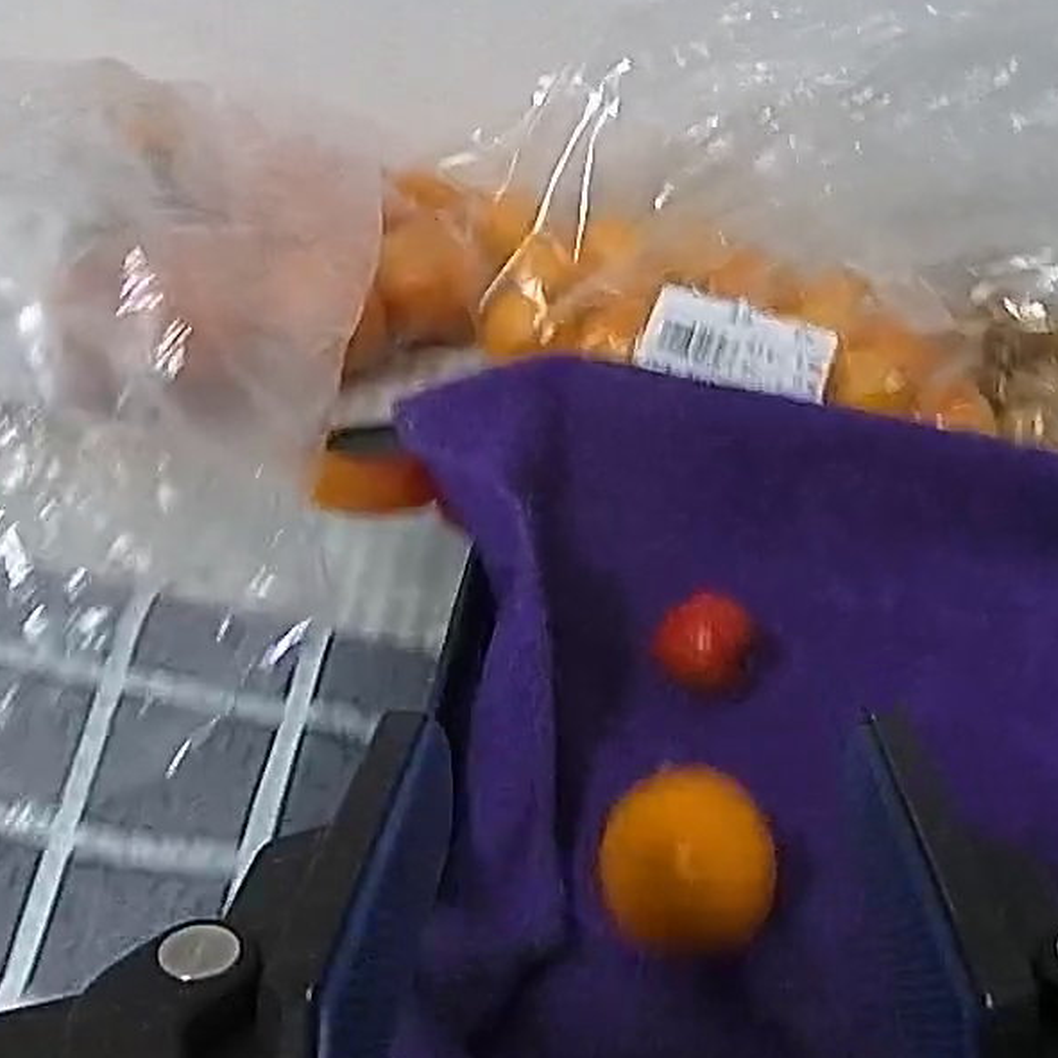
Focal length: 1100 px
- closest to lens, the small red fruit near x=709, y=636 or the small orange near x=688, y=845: the small orange
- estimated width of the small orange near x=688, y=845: 3.2 centimetres
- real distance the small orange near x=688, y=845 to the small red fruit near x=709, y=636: 6.1 centimetres
